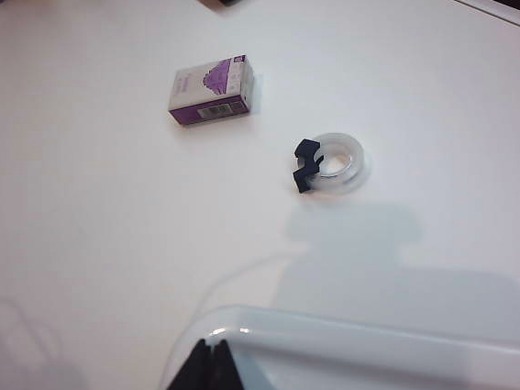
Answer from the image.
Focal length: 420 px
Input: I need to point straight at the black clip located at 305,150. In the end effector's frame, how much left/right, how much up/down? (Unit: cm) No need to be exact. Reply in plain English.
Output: You'd move 4 centimetres right and 6 centimetres down.
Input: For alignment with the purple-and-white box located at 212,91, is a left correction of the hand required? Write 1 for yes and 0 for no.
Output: 1
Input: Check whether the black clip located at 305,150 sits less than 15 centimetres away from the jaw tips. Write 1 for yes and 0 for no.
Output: 0
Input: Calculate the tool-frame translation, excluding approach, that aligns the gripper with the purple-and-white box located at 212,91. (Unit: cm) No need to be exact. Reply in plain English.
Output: Move 3 centimetres left and 4 centimetres down.
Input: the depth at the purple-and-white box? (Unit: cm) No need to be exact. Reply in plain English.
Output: Maybe 38 centimetres.
